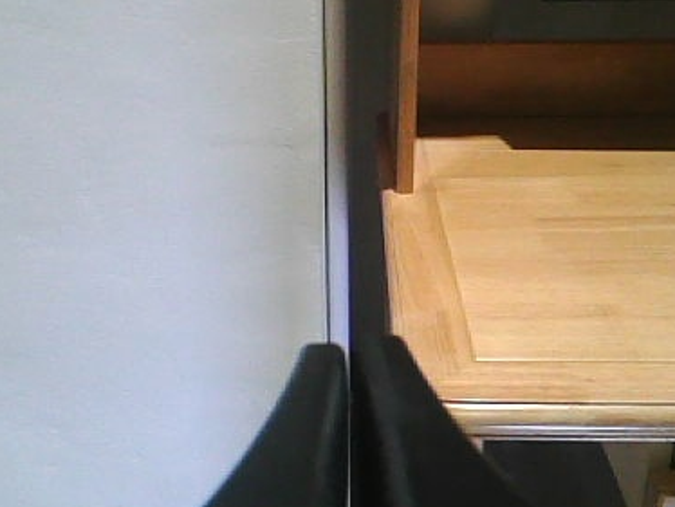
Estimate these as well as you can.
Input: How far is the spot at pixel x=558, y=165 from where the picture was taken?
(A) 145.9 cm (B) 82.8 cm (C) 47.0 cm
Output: (B)
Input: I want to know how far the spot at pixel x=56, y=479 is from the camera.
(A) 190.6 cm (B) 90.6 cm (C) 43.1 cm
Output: (B)
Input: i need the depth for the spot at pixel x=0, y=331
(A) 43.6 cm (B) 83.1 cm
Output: (B)
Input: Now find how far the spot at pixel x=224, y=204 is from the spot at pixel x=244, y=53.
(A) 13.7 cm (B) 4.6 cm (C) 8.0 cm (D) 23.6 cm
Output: (A)
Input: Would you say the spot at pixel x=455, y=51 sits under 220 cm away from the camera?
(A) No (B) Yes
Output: (B)
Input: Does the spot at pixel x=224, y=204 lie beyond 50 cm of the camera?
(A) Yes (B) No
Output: (A)
